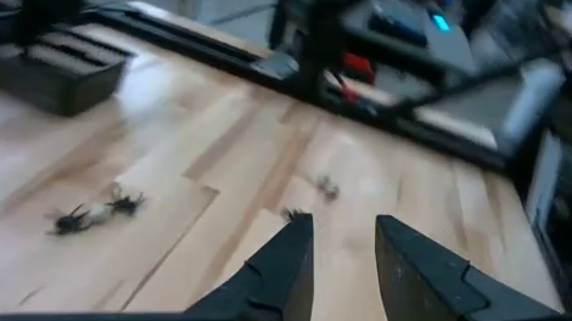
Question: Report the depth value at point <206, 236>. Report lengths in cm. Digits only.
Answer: 33.8

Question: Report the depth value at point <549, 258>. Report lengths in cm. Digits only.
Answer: 44.0

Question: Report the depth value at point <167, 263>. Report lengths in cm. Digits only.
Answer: 30.6

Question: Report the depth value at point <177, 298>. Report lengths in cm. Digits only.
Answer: 28.3

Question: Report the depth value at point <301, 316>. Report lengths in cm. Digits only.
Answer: 7.4

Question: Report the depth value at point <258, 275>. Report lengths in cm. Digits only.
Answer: 6.9

